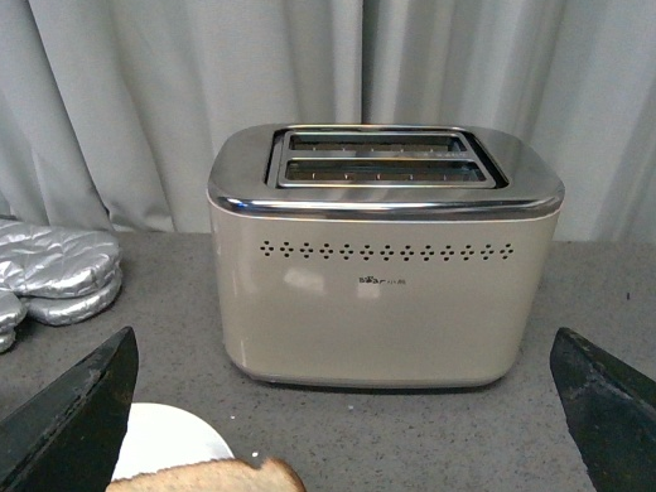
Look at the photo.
[request] gripper has to go right for the plate at [164, 437]?
[reply] Nope.
[request] Vertical misalignment, gripper frame, to the plate at [164, 437]: how much and which way?
[reply] 0.248 m down.
[request] Gripper needs to go left or right to reach the toaster at [381, 250]?
[reply] Right.
